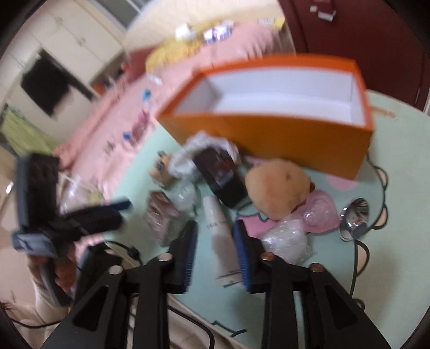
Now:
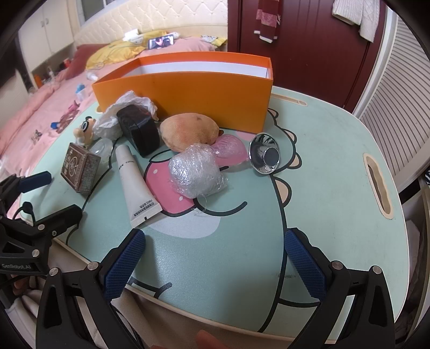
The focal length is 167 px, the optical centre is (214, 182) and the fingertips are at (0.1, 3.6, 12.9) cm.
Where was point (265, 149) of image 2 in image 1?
[354, 218]
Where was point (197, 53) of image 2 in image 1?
[267, 61]
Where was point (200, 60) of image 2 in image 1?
[273, 69]
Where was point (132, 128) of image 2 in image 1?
[214, 188]
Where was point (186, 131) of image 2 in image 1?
[275, 199]
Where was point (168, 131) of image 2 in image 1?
[255, 194]
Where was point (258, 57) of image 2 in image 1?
[340, 64]
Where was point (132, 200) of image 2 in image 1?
[222, 264]
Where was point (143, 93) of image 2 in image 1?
[217, 131]
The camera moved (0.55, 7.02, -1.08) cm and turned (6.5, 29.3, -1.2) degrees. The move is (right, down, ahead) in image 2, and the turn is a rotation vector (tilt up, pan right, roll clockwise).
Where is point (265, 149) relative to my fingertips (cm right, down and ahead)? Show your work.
In image 1: (354, 218)
Lens distortion: too large to triangulate
Estimated depth ≈ 13.9 cm
Right of the camera ≈ 4.4 cm
Down from the camera ≈ -2.9 cm
From the fingertips = (right, down, depth) - fingertips = (4.4, -2.9, 13.9) - (0.1, 3.6, 12.9) = (4.3, -6.5, 1.0) cm
Between the fingers? no
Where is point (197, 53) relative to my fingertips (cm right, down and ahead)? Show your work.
In image 1: (267, 61)
Lens distortion: too large to triangulate
Estimated depth ≈ 21.4 cm
Right of the camera ≈ -2.8 cm
Down from the camera ≈ -21.5 cm
From the fingertips = (right, down, depth) - fingertips = (-2.8, -21.5, 21.4) - (0.1, 3.6, 12.9) = (-2.9, -25.1, 8.5) cm
Between the fingers? no
